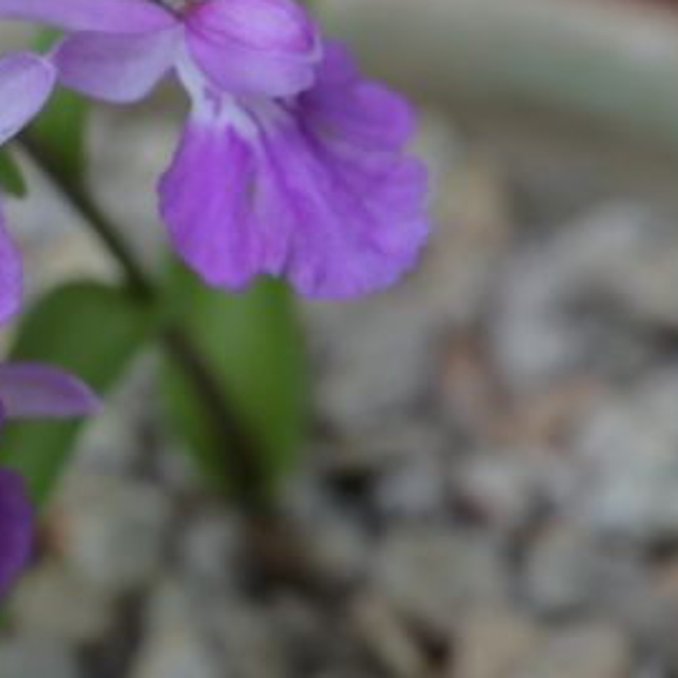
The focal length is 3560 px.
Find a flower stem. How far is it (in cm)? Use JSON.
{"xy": [170, 337], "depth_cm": 32.3}
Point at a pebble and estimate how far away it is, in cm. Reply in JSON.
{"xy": [438, 575], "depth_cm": 34.4}
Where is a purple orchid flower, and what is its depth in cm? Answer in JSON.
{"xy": [249, 120], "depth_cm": 27.6}
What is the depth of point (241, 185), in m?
0.272
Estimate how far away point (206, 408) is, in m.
0.334
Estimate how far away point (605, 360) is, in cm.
36.2
